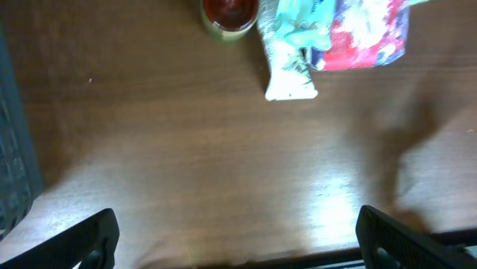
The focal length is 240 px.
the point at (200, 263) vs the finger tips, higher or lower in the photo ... Lower
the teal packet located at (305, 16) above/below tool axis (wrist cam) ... 2.9 in up
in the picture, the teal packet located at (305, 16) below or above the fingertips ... Above
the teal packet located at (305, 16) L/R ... Right
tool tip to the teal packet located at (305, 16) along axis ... 9.6 in
